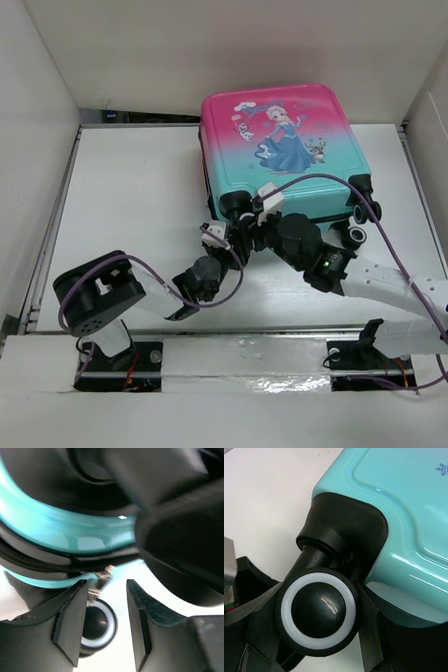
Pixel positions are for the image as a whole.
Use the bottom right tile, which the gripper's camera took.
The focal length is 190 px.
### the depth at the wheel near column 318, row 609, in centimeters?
11.3

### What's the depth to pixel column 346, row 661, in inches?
11.5

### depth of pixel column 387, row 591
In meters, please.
0.160

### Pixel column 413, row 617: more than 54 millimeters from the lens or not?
yes

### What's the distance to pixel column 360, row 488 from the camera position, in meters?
0.154

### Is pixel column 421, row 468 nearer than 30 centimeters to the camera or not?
yes

